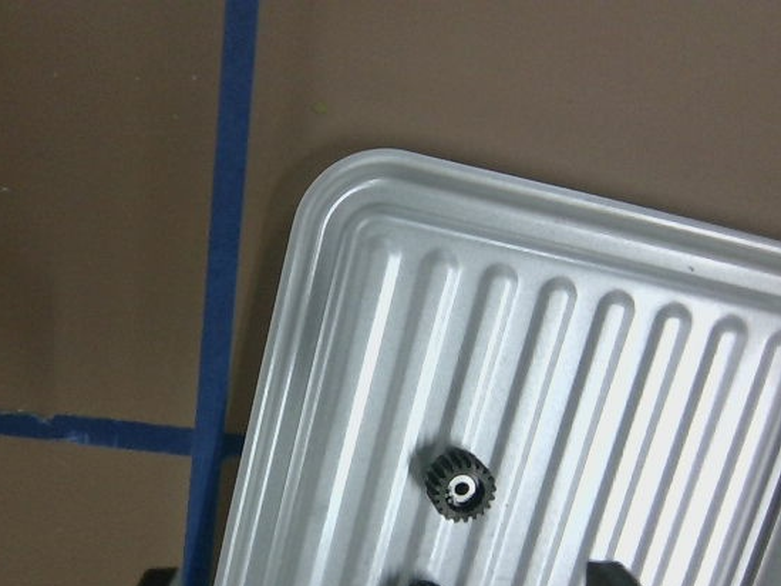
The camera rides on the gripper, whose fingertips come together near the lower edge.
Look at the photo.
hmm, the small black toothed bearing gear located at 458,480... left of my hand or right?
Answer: right
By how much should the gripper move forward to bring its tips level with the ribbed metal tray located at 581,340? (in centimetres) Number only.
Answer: 6.7
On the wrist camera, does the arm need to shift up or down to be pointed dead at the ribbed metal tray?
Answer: up
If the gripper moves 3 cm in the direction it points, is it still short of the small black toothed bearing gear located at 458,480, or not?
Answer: yes
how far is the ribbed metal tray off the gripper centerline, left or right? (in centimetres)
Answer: right: 7.2
